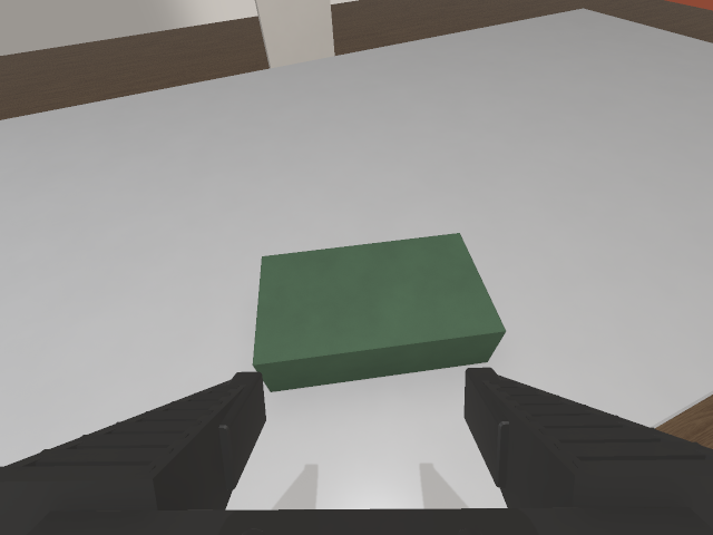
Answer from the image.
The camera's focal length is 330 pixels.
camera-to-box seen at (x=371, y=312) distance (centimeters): 25.9
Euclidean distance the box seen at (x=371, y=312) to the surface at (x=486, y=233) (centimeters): 20.3
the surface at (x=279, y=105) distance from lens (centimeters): 63.2
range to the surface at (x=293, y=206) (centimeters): 43.4
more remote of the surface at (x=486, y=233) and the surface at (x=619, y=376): surface at (x=486, y=233)
